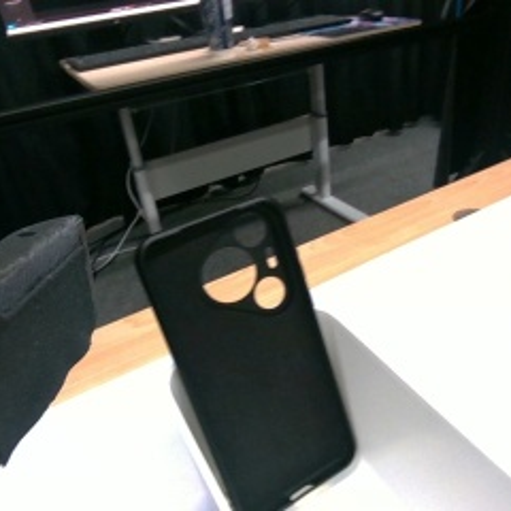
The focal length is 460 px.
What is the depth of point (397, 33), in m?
1.232
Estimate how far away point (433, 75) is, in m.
2.599
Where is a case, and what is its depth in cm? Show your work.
Position in the image: (248, 352)
Endpoints: (178, 382), (320, 338)
Size in pixels = sqrt((320 - 178)^2 + (382 - 338)^2) = 149 px
Actual size: about 7.9 cm
Depth = focal length * actual size / size in pixels = 460 * 7.9 / 149 = 24.4 cm
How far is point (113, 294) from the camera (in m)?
1.676
